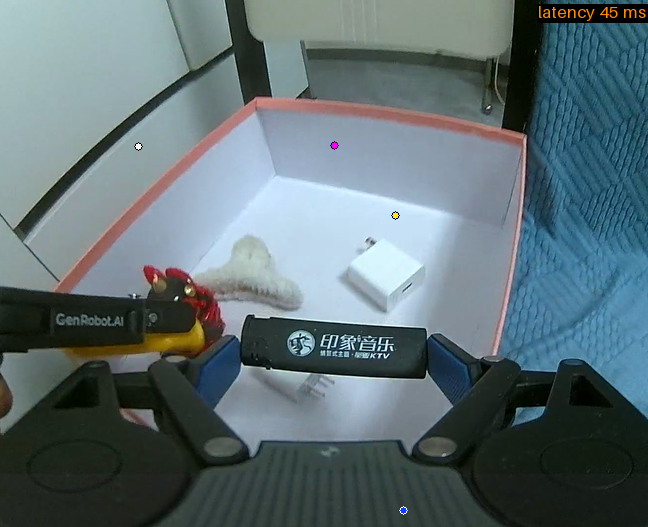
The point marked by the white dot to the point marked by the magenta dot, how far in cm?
about 28.5 cm

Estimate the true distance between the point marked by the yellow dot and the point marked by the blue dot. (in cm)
about 37.2 cm

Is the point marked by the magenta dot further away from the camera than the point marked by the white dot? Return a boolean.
false

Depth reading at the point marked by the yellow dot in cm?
about 39.8 cm

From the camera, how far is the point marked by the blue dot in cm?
about 4.3 cm

